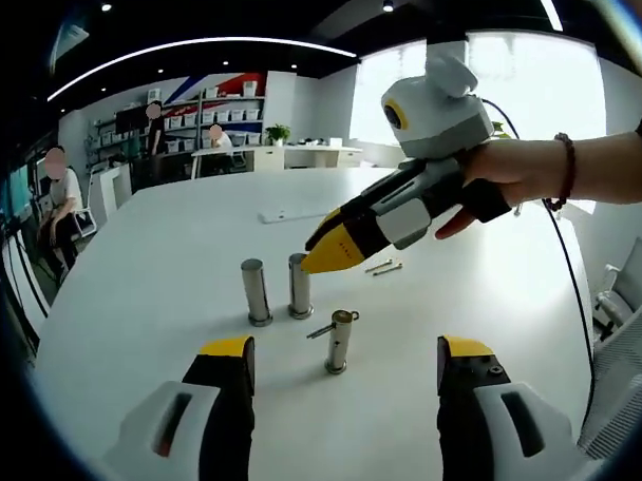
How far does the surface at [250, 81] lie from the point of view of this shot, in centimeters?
About 419.3 cm
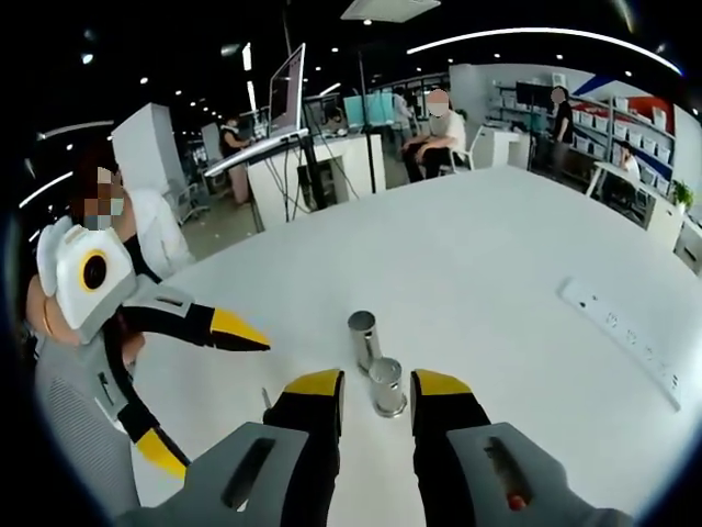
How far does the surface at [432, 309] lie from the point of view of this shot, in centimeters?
About 24.1 cm
